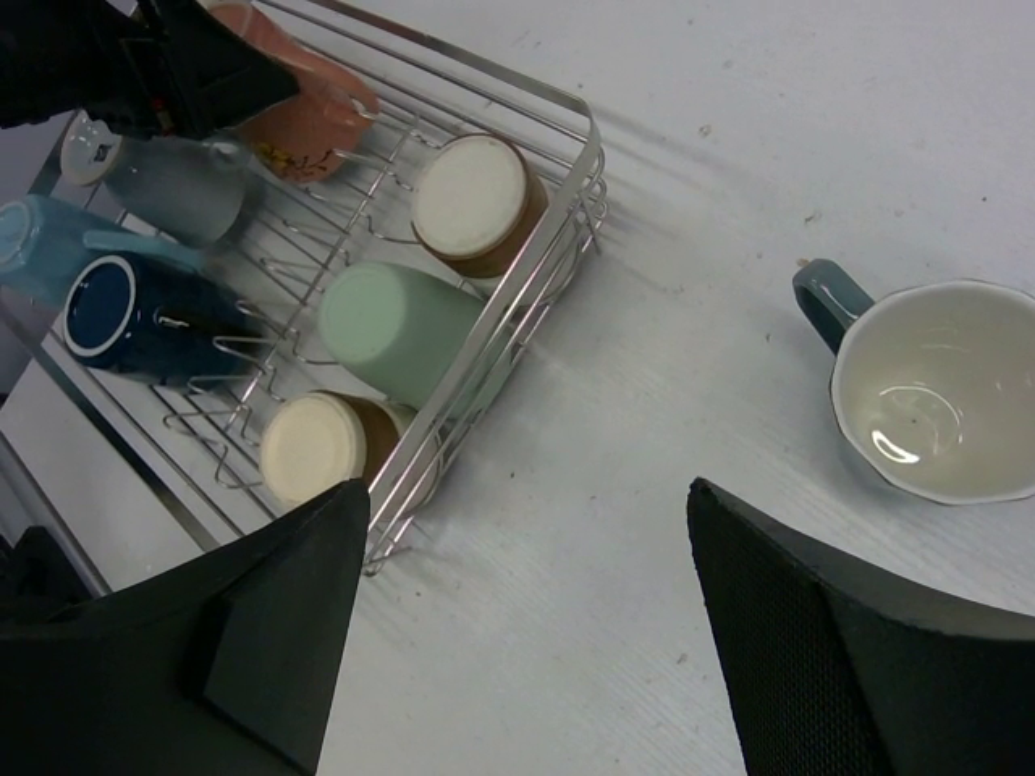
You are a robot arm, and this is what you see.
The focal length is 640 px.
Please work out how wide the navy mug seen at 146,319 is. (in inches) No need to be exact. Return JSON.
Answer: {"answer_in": 3}
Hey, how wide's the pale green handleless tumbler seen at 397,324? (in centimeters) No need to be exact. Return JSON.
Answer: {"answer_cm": 7}
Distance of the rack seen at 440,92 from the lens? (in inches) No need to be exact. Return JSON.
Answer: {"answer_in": 19}
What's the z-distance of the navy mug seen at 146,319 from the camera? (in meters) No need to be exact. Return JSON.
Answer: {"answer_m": 0.40}
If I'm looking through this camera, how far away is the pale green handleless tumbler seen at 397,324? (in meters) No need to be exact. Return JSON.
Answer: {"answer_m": 0.30}
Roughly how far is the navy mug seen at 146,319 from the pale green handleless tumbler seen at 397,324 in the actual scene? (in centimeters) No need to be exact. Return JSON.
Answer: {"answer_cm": 21}
